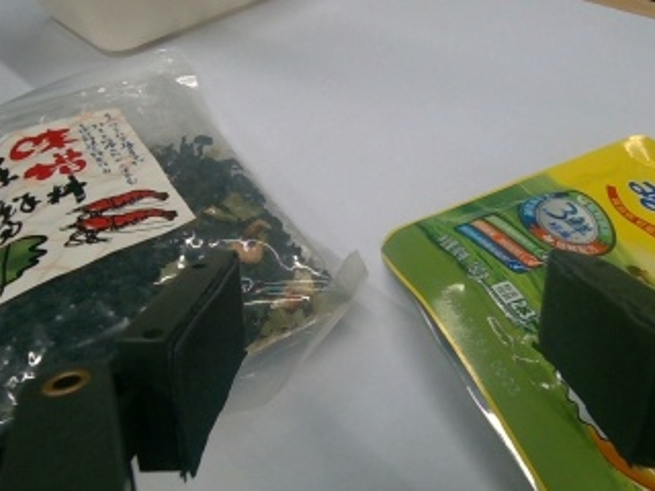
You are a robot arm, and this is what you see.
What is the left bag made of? Clear plastic
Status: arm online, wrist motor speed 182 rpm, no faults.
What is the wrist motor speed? 182 rpm
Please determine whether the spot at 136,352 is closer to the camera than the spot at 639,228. Yes
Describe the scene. Two food packages lie on a white surface, with black gripper fingers in the foreground. On the left is a clear bag of dark, dried flakes with a white label showing red shrimp, and on the right is a shiny green and yellow packet. Part of a pale container shows at the top left.
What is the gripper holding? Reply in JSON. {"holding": null}
